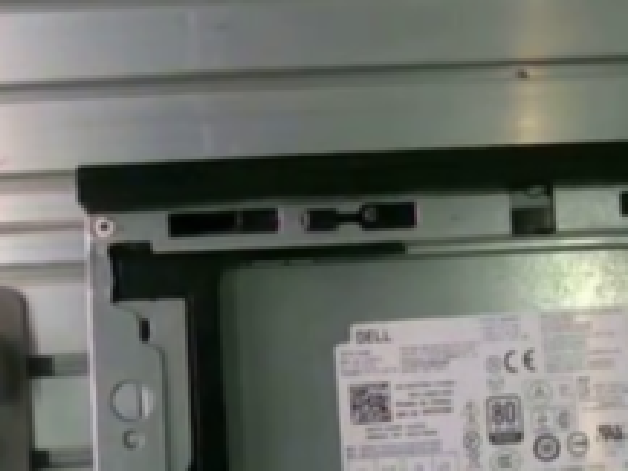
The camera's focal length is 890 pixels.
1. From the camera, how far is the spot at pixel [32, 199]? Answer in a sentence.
In this image, the depth of the spot at pixel [32, 199] is roughly 0.376 meters.
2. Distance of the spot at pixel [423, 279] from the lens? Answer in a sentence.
The spot at pixel [423, 279] has a depth from the camera of 0.228 meters.
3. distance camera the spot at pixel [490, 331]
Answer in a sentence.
Judging by eye, the spot at pixel [490, 331] is 0.229 meters from the camera.
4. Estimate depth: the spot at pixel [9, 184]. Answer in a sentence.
Measured from the camera, the spot at pixel [9, 184] is 0.375 meters away.
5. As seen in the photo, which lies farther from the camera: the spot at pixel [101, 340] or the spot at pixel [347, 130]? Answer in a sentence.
Between the spot at pixel [101, 340] and the spot at pixel [347, 130], the greater distance from the camera belongs to the spot at pixel [347, 130].
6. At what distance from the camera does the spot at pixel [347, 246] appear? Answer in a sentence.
The spot at pixel [347, 246] is at a depth of 0.220 meters.
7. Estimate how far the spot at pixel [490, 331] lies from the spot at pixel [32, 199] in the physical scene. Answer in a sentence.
In the real scene, the spot at pixel [32, 199] and the spot at pixel [490, 331] are separated by 0.226 meters, point to point.
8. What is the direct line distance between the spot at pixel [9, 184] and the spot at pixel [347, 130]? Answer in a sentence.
Between the spot at pixel [9, 184] and the spot at pixel [347, 130], the distance is 0.149 meters.
